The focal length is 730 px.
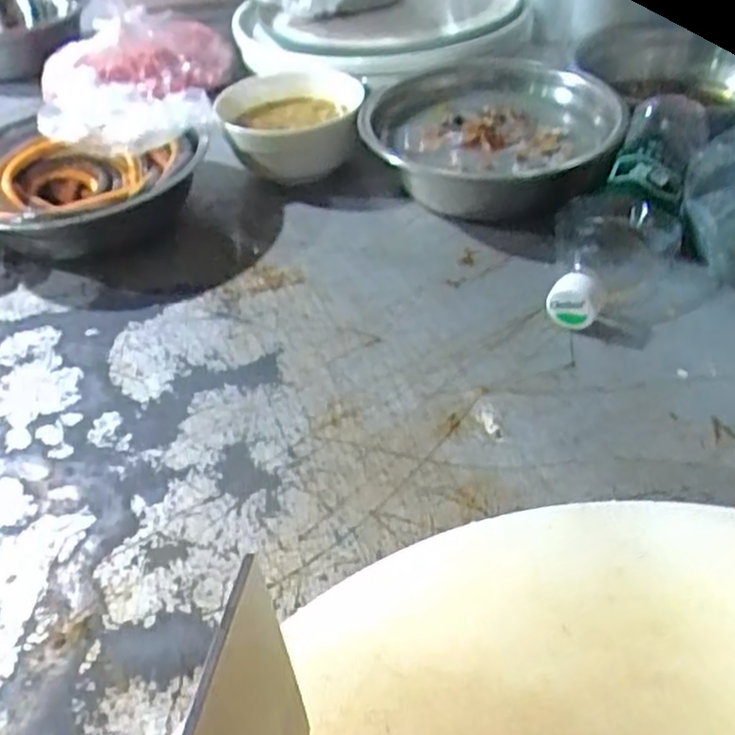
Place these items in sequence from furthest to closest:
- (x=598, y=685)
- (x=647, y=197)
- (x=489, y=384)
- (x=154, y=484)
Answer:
(x=647, y=197)
(x=489, y=384)
(x=154, y=484)
(x=598, y=685)

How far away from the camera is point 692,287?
19.52 inches

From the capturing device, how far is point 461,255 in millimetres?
546

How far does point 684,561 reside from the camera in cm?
29.8

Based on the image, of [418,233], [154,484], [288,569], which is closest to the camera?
[288,569]

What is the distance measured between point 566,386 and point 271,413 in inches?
6.99

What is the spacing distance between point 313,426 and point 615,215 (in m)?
0.268

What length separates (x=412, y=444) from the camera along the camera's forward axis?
0.410m

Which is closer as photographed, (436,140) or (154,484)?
(154,484)

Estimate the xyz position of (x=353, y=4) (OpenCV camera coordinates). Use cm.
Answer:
(-1.4, -37.4, 74.7)

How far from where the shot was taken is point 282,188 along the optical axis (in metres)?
0.629

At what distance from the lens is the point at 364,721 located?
0.258 m

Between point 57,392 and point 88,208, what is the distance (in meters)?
0.143

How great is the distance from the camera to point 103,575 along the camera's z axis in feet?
1.183

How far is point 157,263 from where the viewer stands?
58.9cm

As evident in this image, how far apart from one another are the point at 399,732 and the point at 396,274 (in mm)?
337

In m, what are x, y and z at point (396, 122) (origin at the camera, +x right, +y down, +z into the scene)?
(0.025, -0.214, 0.632)

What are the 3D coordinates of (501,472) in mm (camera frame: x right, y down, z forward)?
(72, 57, 391)

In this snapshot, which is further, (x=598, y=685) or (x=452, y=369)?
(x=452, y=369)

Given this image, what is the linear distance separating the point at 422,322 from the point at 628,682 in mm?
276

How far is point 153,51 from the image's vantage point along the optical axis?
762mm

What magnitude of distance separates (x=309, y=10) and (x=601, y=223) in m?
0.411

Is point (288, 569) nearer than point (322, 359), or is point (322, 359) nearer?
point (288, 569)
